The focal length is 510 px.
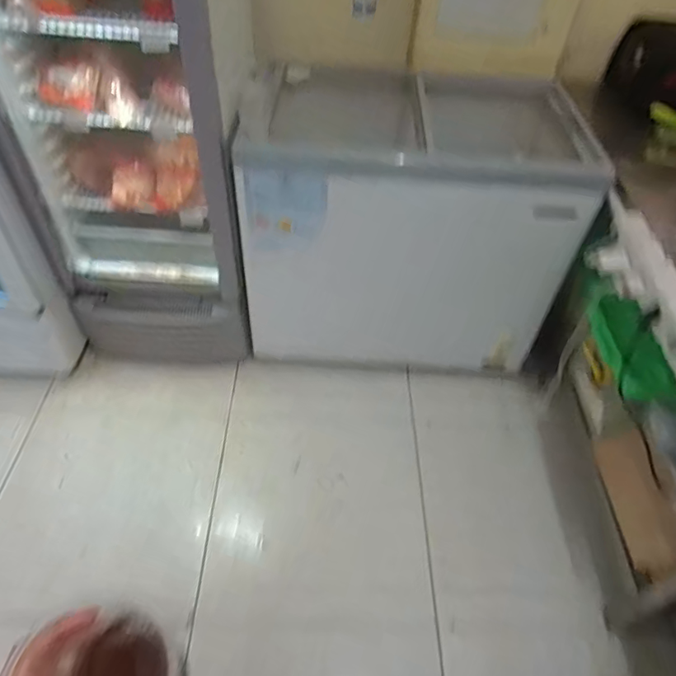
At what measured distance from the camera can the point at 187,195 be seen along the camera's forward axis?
1407 mm

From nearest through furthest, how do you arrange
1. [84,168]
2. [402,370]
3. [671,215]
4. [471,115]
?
[671,215], [84,168], [471,115], [402,370]

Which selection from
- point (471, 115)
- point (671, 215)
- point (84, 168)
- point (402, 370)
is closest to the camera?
point (671, 215)

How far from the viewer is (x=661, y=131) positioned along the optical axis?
4.440 ft

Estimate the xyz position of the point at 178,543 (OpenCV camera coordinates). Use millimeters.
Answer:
(-434, 559, 1388)

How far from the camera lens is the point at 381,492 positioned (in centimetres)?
147.1

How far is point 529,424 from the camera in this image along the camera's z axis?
1618mm

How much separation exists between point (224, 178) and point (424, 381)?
0.953m

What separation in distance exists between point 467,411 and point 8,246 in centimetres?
147.8

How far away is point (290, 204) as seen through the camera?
132.2 centimetres

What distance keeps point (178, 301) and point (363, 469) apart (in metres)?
0.797

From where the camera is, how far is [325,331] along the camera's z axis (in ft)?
5.621

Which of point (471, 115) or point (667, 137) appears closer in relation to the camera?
point (667, 137)

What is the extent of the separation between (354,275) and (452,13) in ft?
2.732

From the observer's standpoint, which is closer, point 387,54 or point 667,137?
point 667,137

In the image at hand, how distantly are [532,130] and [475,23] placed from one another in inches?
14.01

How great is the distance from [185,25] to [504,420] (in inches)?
54.81

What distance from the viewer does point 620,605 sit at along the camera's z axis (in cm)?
123.2

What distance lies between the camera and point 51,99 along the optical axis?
50.39 inches

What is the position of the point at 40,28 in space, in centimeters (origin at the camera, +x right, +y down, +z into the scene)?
(-63.7, -66.4, 109.4)

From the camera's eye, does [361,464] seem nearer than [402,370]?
Yes

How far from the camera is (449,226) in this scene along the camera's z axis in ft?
4.599

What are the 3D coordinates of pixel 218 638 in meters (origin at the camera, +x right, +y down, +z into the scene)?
(-0.293, 0.735, 1.248)
